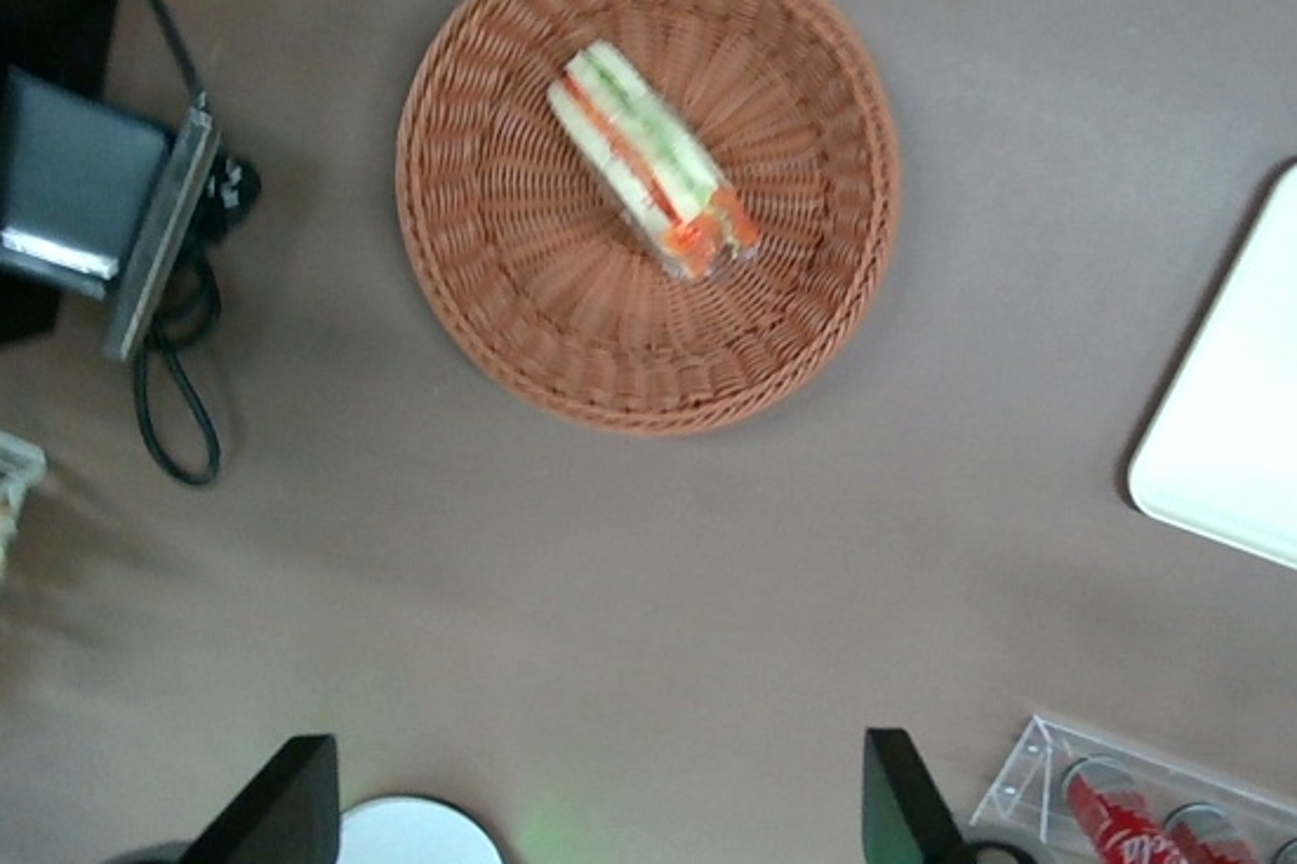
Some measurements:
Would the sandwich slide through a gap that the round reddish-brown basket at pixel (511, 253) only barely fits through?
Yes.
Claim one says the round reddish-brown basket at pixel (511, 253) is the smaller object; claim two says the sandwich is the smaller object. Which is right, claim two or claim one?
Claim two.
